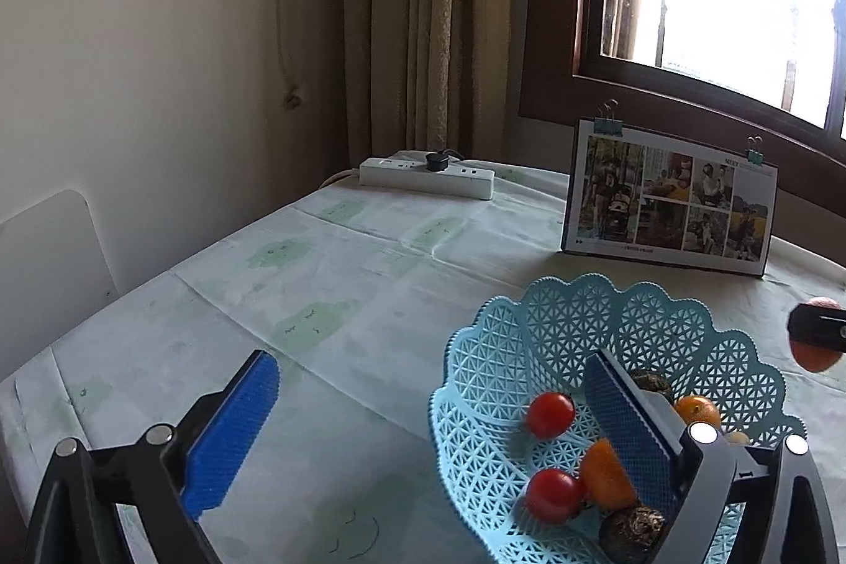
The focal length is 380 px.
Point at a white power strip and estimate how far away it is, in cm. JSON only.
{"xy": [457, 181], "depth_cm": 50.1}
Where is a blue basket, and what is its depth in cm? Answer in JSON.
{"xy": [526, 349], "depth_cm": 22.6}
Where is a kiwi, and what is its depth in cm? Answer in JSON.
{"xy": [630, 531], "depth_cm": 11.7}
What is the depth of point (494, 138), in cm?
81.2
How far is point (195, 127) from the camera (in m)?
0.564
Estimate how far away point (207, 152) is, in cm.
60.4
